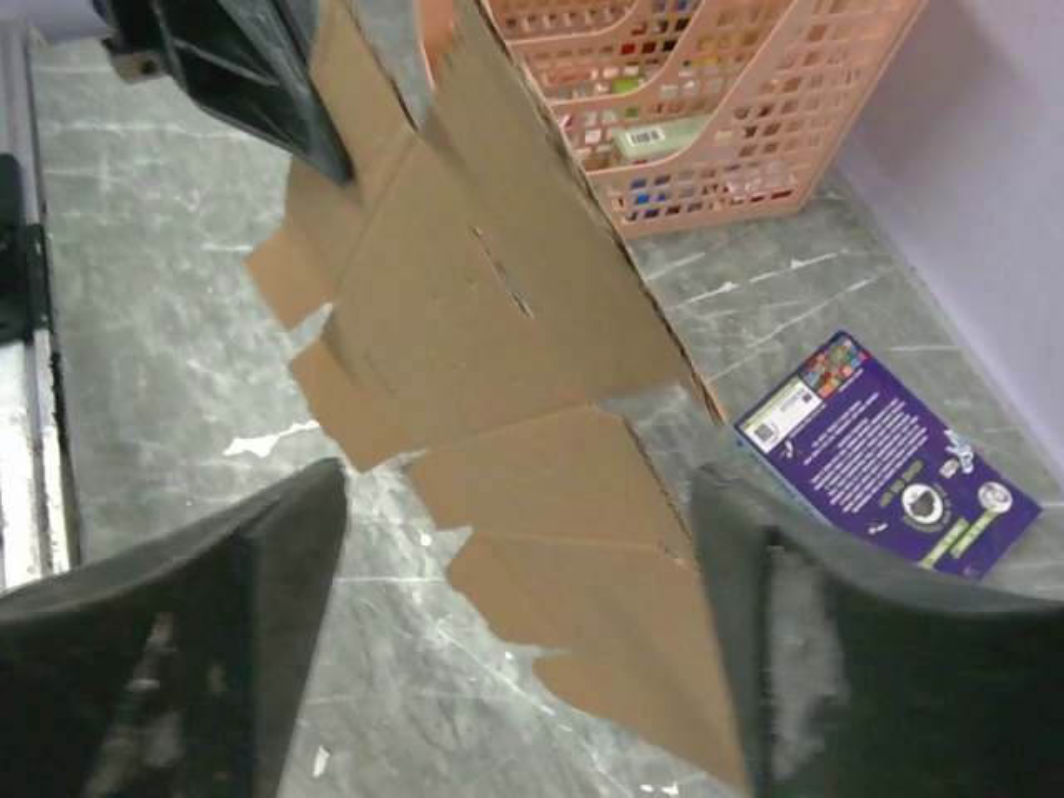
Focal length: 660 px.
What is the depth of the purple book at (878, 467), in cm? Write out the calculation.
Actual size ~ 19.4 cm
Edge pixels: (784, 381), (989, 567)
Apparent size = sqrt((989 - 784)**2 + (567 - 381)**2) = 277 px
Distance from the camera = focal length * actual size / apparent size = 660 * 19.4 / 277 = 46.2 cm
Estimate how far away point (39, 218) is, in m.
0.566
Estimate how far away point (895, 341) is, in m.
0.566
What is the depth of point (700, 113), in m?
0.584
